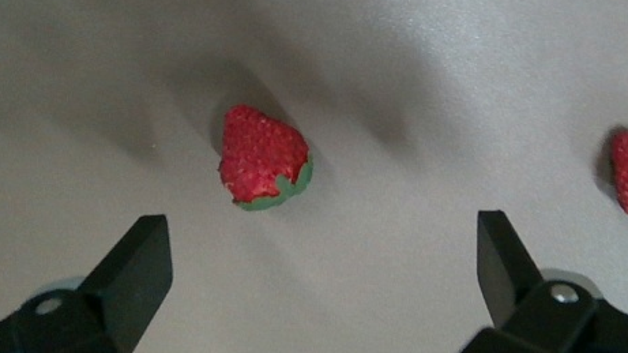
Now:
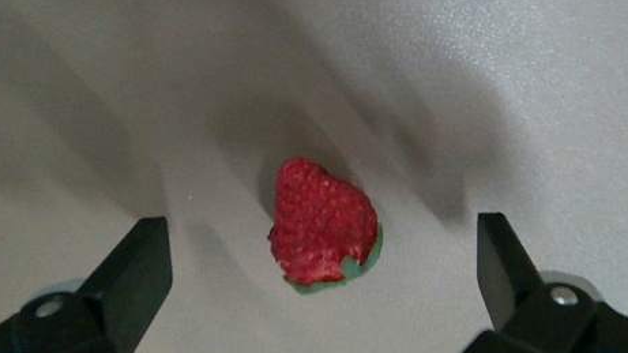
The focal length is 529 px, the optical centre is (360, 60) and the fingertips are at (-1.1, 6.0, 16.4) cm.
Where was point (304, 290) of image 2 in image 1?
[246, 206]
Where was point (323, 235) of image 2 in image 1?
[260, 158]
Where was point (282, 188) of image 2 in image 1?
[228, 127]
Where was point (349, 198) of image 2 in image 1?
[281, 130]
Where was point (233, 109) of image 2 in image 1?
[187, 65]
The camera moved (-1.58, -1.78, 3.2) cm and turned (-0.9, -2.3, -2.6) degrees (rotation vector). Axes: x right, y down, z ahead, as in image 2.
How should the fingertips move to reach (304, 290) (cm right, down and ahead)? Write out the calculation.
Same point in image 1: (246, 206)
Lens distortion: small
Without the rotation = (246, 206) rotated by (0.9, 2.3, 2.6) degrees = (262, 191)
Disparity in y = 191 - 290 = -99 px
Pixels from centre = 191 - 60 = 131 px
Depth = (focal length * move down - pixels from centre * move ahead) / disparity = (529 * (-1.78) - 131 * 3.2) / (-99) = (-941.62 - 419.2) / (-99) = -1360.82 / (-99) = 13.7 cm
Right of the camera = (x - centre x) * depth / focal length = (304 - 360) * 13.7 / 529 = -1.5 cm
Down from the camera = (y - centre y) * depth / focal length = (290 - 60) * 13.7 / 529 = 6.0 cm
Offset = (right, down, depth) - fingertips = (-1.5, 6.0, 13.7) - (-1.1, 6.0, 16.4) = (-0.4, 0.0, -2.7) cm
Is that point where the fingertips would close? maybe
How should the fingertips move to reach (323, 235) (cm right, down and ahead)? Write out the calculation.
Same point in image 1: (260, 158)
Lens distortion: small
Without the rotation = (260, 158) rotated by (0.9, 2.3, 2.6) degrees = (278, 145)
Disparity in y = 145 - 235 = -90 px
Pixels from centre = 145 - 60 = 85 px
Depth = (focal length * move down - pixels from centre * move ahead) / disparity = (529 * (-1.78) - 85 * 3.2) / (-90) = (-941.62 - 272) / (-90) = -1213.62 / (-90) = 13.5 cm
Right of the camera = (x - centre x) * depth / focal length = (323 - 360) * 13.5 / 529 = -0.9 cm
Down from the camera = (y - centre y) * depth / focal length = (235 - 60) * 13.5 / 529 = 4.5 cm
Offset = (right, down, depth) - fingertips = (-0.9, 4.5, 13.5) - (-1.1, 6.0, 16.4) = (0.2, -1.5, -2.9) cm
Is that point where the fingertips would close? no
